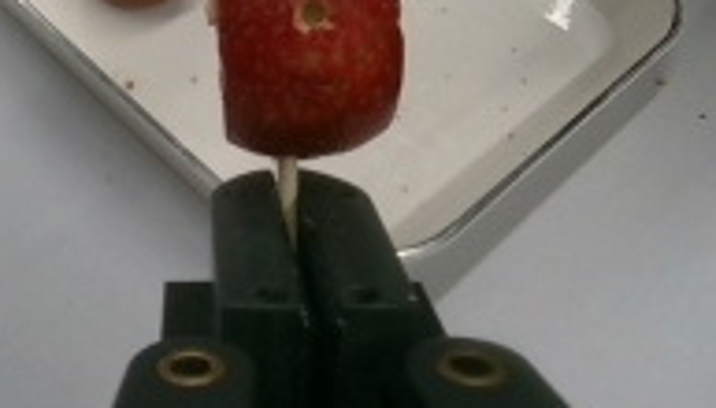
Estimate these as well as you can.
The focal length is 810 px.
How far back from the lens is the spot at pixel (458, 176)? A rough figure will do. 19 centimetres
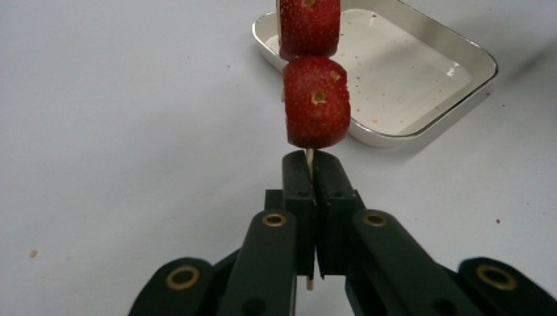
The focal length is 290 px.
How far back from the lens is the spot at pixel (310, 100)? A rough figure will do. 8 centimetres
